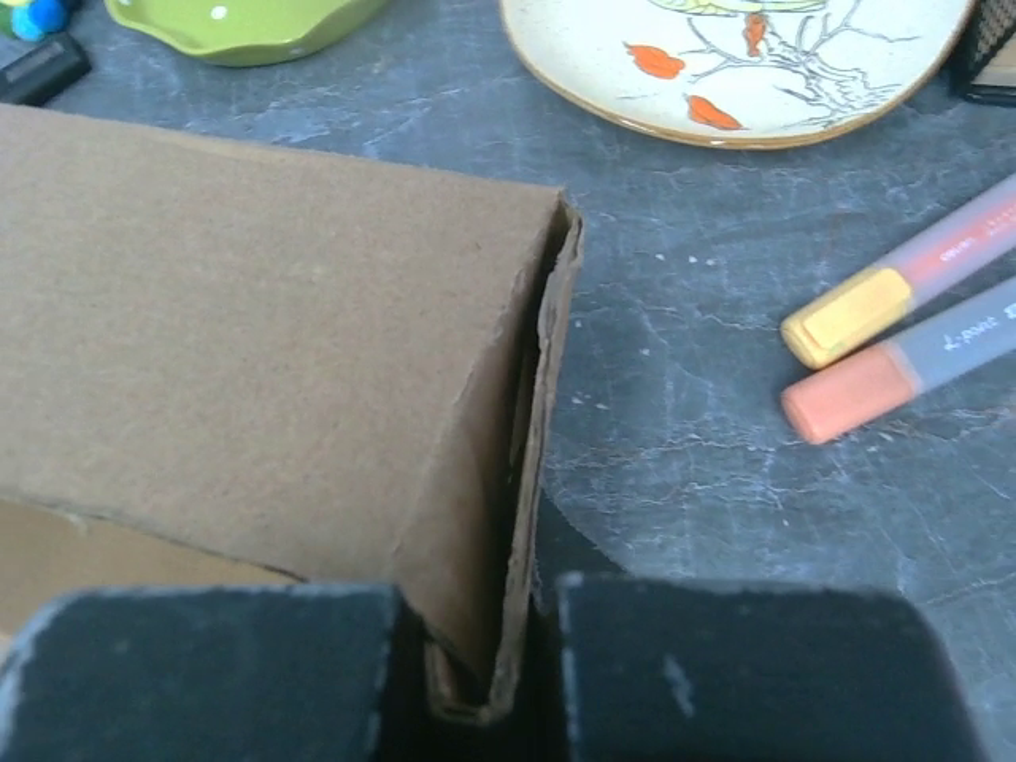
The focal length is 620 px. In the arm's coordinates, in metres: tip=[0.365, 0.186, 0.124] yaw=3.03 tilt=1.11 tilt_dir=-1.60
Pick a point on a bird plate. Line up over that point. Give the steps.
Bird plate: pixel (704, 72)
Spot straight below the gripper: (543, 494)
Offset right in the picture ≈ 0.075 m
Offset up in the picture ≈ 0.176 m
Picture right, in the arm's axes = (cos(yaw), sin(yaw)) = (cos(3.03), sin(3.03)) = (-0.994, 0.111)
Picture up, in the arm's axes = (-sin(yaw), cos(yaw)) = (-0.111, -0.994)
Move = offset right × picture right + offset up × picture up = 0.075 × (-0.994, 0.111) + 0.176 × (-0.111, -0.994) = (-0.094, -0.167) m
Target = tip + move = (0.365, 0.186) + (-0.094, -0.167) = (0.271, 0.019) m
Length of the move = √((-0.094)² + (-0.167)²) = 0.192 m
Lined up before moving (within 0.02 m)? 0.192 ≥ 0.02, so no
